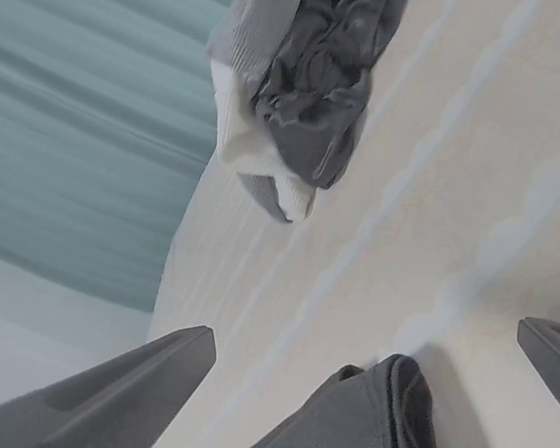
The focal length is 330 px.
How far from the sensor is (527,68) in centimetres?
11.0

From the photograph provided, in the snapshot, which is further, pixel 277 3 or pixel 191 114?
pixel 191 114

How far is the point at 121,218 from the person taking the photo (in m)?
2.114

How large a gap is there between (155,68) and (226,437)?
1.586 m

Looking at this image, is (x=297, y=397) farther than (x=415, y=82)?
Yes

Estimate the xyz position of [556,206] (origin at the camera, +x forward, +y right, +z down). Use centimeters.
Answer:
(9.0, 9.3, -0.2)

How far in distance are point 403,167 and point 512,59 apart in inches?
3.33

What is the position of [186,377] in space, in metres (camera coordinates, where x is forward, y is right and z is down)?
(0.089, -0.026, 0.041)

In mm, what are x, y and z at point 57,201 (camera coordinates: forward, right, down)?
(1991, -1406, -94)

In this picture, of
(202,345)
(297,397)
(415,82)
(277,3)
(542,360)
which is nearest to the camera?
(542,360)

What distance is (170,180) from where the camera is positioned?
6.309 ft

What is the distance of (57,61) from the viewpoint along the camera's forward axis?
4.690 feet

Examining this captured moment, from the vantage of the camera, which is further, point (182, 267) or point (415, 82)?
point (182, 267)

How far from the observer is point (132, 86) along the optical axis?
1.542 metres

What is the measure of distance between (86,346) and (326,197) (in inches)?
109.35

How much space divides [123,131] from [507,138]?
1893 mm

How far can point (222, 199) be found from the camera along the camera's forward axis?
724mm

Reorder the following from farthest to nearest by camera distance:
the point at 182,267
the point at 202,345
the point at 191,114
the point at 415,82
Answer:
the point at 191,114 → the point at 182,267 → the point at 415,82 → the point at 202,345

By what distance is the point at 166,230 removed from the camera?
2.185 m

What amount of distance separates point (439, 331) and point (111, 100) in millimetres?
1844

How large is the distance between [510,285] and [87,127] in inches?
78.71

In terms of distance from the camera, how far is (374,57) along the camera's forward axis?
257 mm

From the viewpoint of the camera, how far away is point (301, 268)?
10.54 inches
